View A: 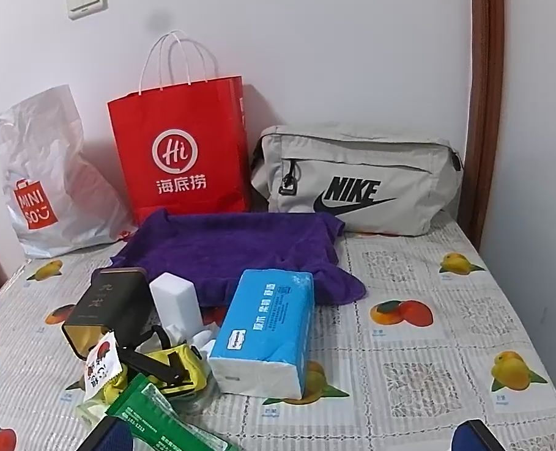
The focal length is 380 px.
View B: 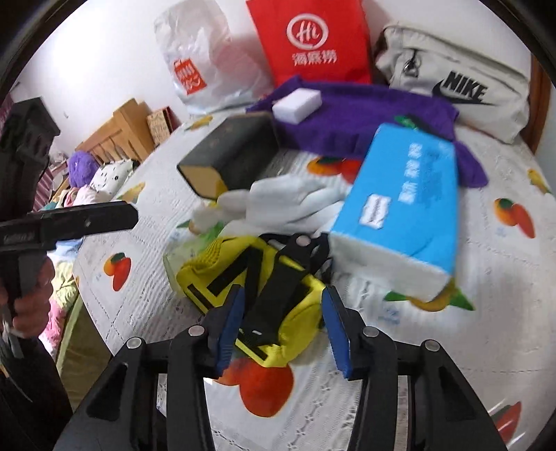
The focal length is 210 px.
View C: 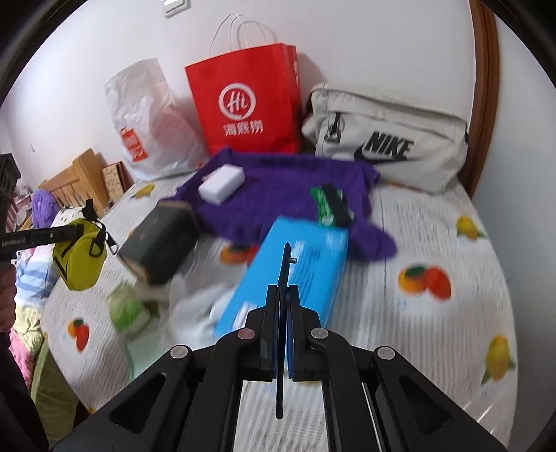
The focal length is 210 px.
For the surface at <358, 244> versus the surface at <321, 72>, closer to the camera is the surface at <358, 244>.
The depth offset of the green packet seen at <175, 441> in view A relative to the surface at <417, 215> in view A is -34.7 cm.
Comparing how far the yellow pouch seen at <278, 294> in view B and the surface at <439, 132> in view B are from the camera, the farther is the surface at <439, 132> in view B.
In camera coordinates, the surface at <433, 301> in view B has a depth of 13.6 cm.
